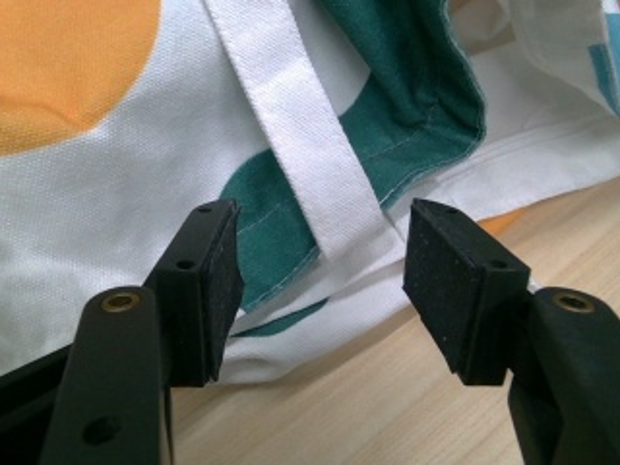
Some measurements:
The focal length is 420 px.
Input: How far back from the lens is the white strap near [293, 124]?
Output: Around 13.3 centimetres
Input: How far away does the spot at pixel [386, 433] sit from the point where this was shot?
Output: Around 13.7 centimetres
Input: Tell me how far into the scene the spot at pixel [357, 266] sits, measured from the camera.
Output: Around 14.3 centimetres
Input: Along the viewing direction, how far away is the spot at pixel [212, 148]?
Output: Around 13.7 centimetres
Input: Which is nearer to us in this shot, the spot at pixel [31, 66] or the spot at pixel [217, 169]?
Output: The spot at pixel [31, 66]
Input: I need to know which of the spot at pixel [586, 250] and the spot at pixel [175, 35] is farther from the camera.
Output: The spot at pixel [586, 250]
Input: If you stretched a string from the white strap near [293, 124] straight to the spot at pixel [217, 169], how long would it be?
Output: Around 3.0 centimetres
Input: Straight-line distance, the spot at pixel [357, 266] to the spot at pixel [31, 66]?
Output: Around 11.2 centimetres
